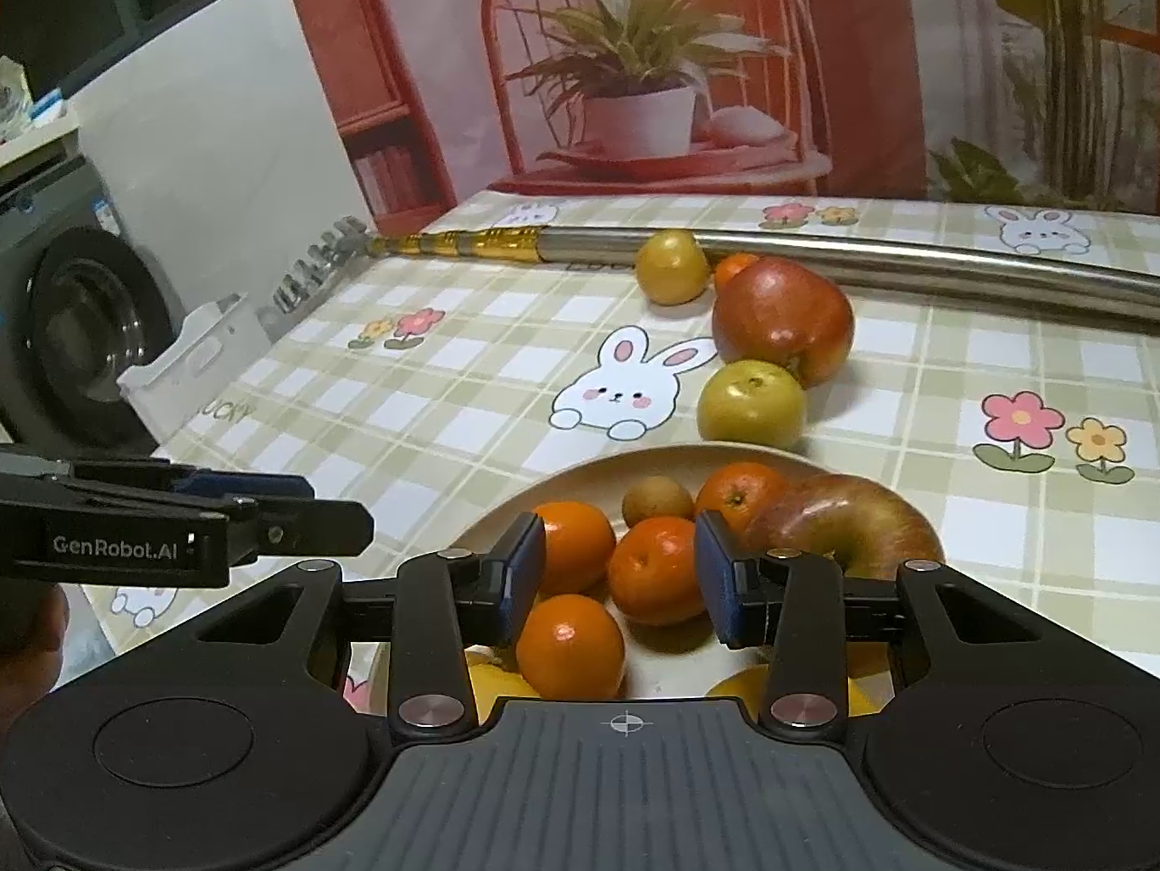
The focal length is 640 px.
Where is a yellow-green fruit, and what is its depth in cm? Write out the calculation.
Pixel: (669, 264)
Opposite edges: (654, 234), (687, 301)
Size in pixels = √((687 − 654)² + (301 − 234)²) = 75 px
True size ≈ 4.7 cm
Distance = focal length × true size ÷ size in pixels = 640 × 4.7 ÷ 75 = 40.1 cm
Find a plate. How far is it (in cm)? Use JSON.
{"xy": [679, 661], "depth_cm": 20.3}
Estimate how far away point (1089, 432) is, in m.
0.230
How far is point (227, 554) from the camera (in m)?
0.143
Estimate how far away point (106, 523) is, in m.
0.115
